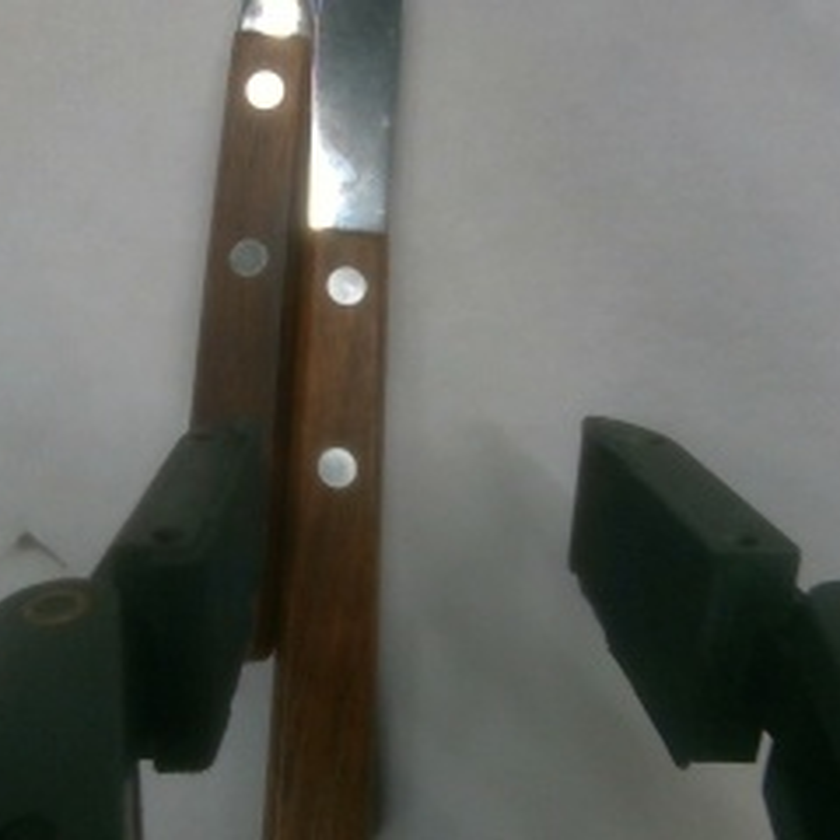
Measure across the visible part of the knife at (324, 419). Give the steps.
Actual span ≈ 1.3 cm
Opposite edges: (294, 418), (378, 421)
Span in pixels = √((378 − 294)² + (421 − 418)²) = 84 px
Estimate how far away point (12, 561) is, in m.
0.127
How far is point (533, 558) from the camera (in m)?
0.124
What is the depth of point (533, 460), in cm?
12.5
